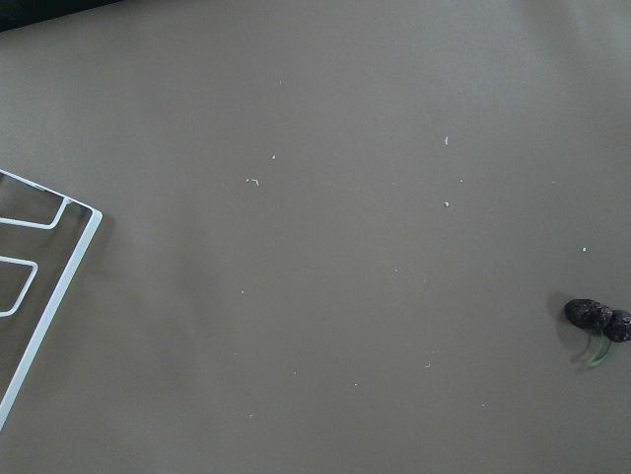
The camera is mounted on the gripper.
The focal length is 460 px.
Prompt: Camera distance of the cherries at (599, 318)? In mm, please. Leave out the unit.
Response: 344

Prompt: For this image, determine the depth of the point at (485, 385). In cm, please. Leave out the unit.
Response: 35.7

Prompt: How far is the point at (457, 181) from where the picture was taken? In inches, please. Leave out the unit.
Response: 15.0

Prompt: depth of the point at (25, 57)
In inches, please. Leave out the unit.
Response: 15.5

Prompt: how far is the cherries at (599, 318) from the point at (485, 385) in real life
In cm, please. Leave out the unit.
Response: 9.9

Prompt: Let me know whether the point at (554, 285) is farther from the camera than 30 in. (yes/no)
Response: No.

